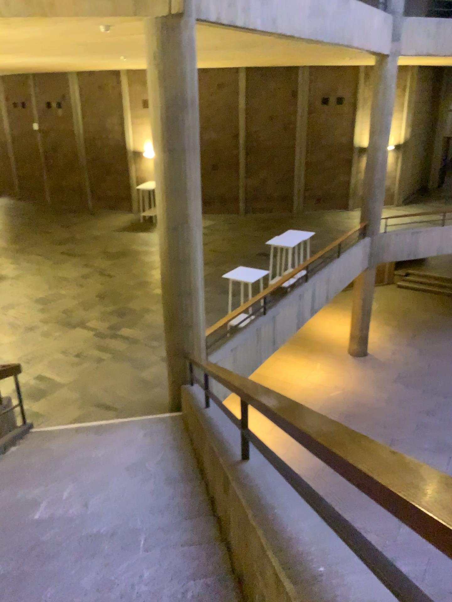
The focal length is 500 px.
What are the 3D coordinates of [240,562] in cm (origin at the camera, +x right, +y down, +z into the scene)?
(6, 106, 199)

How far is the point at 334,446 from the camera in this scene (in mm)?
1098

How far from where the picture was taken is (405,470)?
0.88 m

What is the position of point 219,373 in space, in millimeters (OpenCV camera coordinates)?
(-32, 415, 2627)

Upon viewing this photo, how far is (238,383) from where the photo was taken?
2027mm

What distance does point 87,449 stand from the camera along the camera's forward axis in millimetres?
4773

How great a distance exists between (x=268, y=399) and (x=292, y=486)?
286mm

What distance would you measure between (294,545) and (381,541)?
0.59 m

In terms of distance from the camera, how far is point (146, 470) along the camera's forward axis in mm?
3951

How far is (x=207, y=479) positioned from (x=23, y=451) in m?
2.52

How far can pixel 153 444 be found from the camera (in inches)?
186

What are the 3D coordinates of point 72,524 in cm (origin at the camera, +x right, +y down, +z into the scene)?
(-91, 138, 302)

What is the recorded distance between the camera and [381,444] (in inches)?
41.7

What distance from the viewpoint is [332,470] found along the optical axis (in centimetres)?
120

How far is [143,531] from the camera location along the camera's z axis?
286 centimetres
